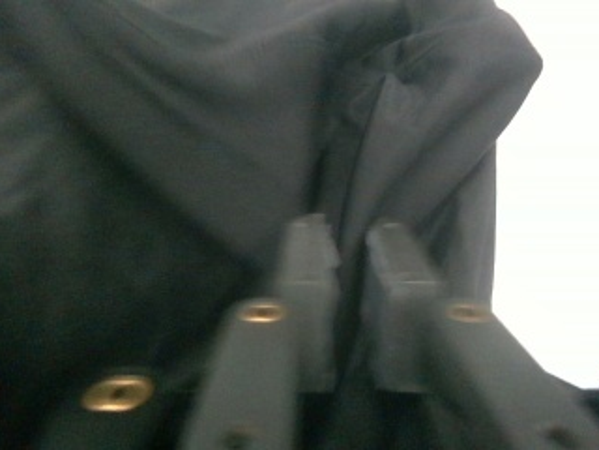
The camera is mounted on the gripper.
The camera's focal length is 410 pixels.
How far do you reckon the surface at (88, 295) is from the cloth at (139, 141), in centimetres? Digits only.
5.0
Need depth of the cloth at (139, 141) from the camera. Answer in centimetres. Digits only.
13.1
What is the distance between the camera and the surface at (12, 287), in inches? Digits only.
4.2
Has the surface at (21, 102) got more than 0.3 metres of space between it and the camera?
No.
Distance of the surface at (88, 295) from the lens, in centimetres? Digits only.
11.4
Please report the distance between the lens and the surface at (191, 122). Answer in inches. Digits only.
5.2
